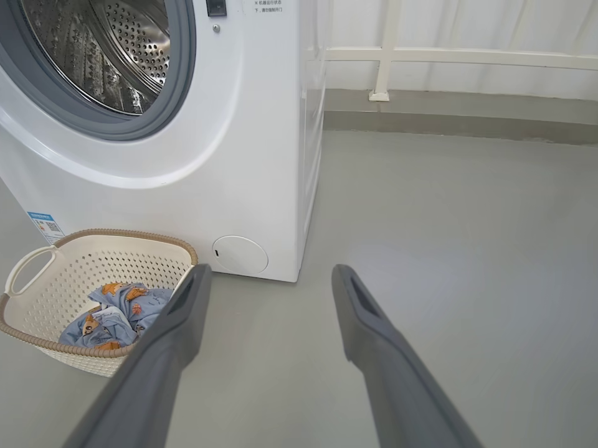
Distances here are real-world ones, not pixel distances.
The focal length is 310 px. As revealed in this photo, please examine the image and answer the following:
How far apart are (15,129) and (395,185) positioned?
2.665ft

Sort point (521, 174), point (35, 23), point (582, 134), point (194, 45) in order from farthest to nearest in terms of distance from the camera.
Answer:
point (582, 134), point (521, 174), point (35, 23), point (194, 45)

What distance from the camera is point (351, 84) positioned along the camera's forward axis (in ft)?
3.79

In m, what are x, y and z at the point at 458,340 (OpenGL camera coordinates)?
(0.248, -0.184, -0.511)

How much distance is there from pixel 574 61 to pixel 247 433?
131.0 cm

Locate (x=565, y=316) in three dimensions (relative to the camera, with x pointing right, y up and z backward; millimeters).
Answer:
(441, -153, -546)

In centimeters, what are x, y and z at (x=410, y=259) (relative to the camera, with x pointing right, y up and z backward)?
(22.0, -6.9, -64.0)

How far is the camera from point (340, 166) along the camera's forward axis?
904 millimetres

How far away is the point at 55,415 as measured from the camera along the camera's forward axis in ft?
1.31

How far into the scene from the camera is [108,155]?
0.45 m

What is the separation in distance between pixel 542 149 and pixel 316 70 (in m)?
0.86

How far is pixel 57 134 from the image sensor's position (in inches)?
17.17

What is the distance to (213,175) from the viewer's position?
427 millimetres

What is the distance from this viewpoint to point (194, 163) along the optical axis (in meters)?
0.43

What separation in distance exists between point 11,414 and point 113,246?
0.959 feet

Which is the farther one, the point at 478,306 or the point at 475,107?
the point at 475,107

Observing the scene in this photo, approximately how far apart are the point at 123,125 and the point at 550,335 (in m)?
0.73

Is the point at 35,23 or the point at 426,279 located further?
the point at 426,279

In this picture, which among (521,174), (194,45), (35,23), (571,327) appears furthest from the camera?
(521,174)

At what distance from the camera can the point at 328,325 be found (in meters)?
0.52

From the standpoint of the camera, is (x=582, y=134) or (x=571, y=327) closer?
(x=571, y=327)

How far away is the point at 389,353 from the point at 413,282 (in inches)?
22.09

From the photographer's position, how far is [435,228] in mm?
710
